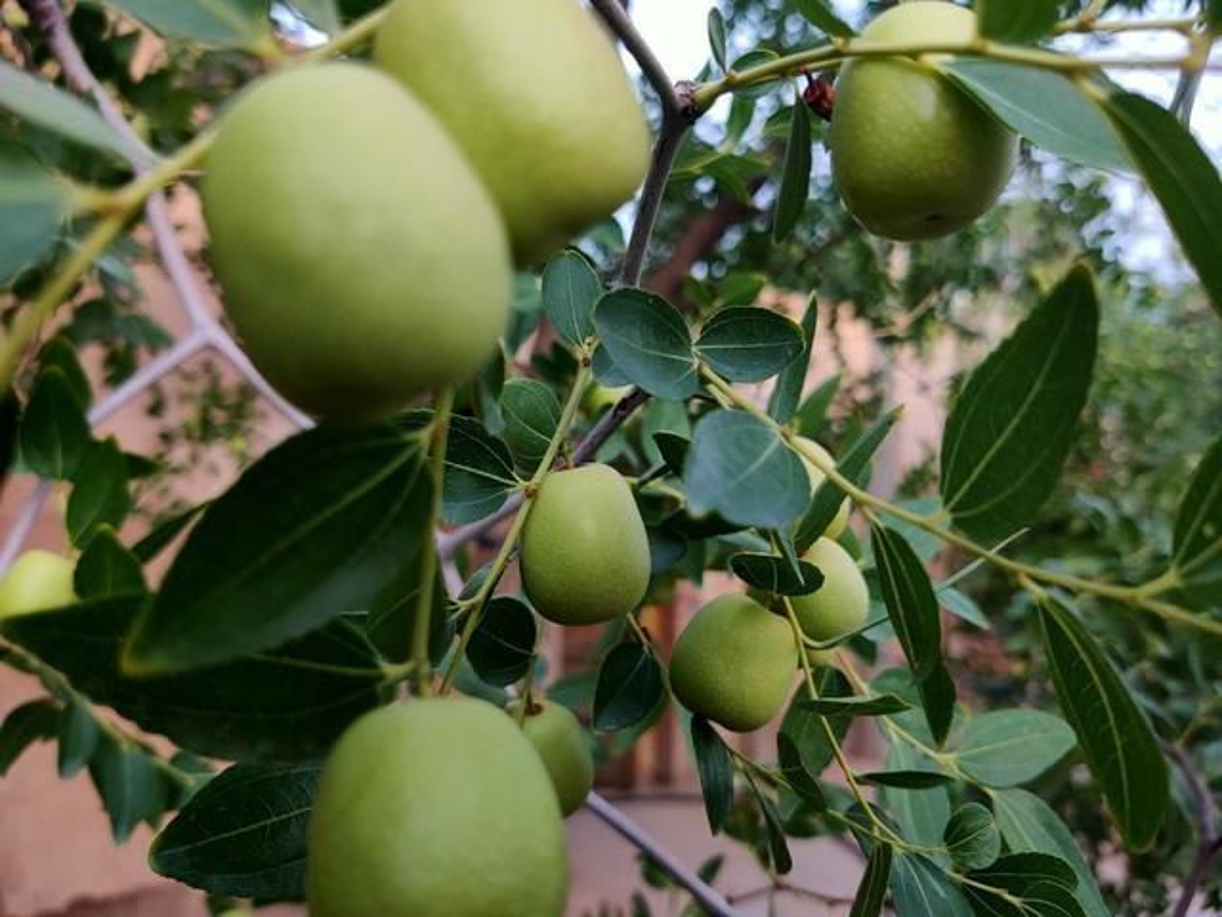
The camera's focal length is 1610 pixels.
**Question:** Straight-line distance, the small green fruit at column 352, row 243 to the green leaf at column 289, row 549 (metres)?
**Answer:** Just about 0.041 metres.

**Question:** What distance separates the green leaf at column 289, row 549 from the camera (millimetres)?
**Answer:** Roughly 176 millimetres from the viewpoint.

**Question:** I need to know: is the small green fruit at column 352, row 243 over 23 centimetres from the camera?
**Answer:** No.

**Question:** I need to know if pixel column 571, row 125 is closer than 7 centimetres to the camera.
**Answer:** No.

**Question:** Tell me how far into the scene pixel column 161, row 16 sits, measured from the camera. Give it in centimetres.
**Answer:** Looks like 18.2 centimetres.

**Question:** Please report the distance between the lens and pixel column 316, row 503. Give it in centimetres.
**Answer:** Maybe 17.9 centimetres.

